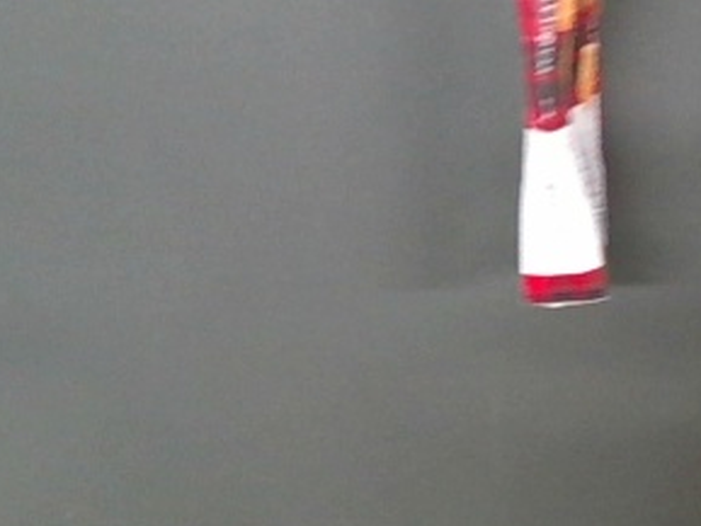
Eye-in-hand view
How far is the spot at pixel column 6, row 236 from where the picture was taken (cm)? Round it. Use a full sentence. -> From where the picture was taken, the spot at pixel column 6, row 236 is about 62 centimetres away.
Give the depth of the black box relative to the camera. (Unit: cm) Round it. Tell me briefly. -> No black box in view, so I can't say.
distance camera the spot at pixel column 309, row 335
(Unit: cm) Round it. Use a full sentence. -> The estimated depth of the spot at pixel column 309, row 335 from the camera is 60 centimetres.
